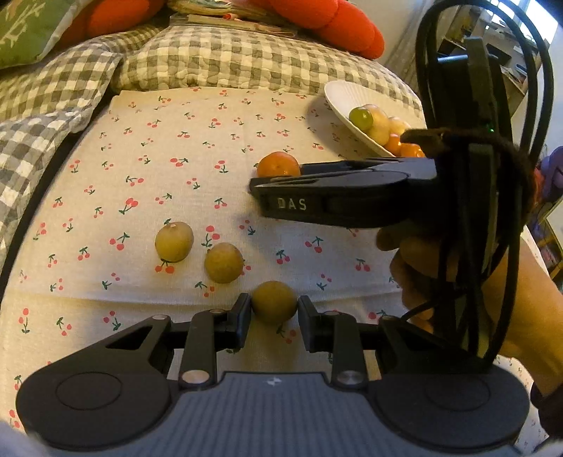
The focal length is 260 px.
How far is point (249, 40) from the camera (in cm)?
31.4
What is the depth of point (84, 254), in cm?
15.6
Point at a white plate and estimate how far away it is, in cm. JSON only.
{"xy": [345, 96], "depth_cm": 31.4}
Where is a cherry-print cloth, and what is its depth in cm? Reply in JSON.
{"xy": [176, 154], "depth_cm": 23.1}
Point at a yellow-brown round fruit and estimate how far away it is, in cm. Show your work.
Position in the image: (223, 264)
Edge pixels: (215, 245), (232, 280)
Span in pixels = sqrt((232 - 215)**2 + (280 - 245)**2) = 39 px
True span ~ 2.5 cm
Distance from the camera = focal length * true span / span in pixels = 260 * 2.5 / 39 = 16.7 cm
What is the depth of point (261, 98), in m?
0.311
